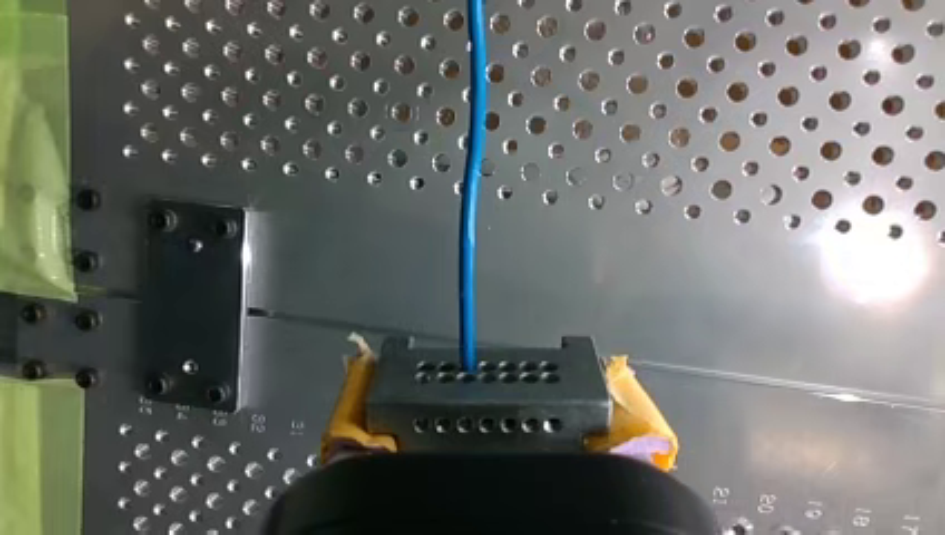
the bolted dark plate at column 192, row 302 distance from lens: 32.3 centimeters
the bolted dark plate at column 192, row 302 major axis length: 9.8 centimeters
